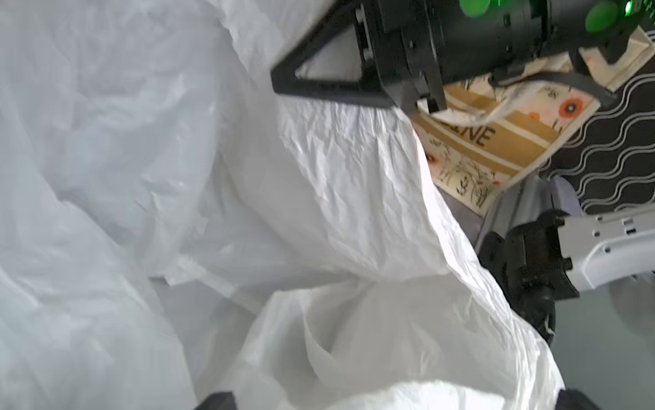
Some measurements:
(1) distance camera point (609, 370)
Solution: about 48.7 centimetres
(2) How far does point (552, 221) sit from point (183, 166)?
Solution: about 36.4 centimetres
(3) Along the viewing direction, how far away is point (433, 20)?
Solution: about 17.9 centimetres
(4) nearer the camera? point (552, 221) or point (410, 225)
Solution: point (410, 225)
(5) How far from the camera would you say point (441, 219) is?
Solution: about 23.3 centimetres
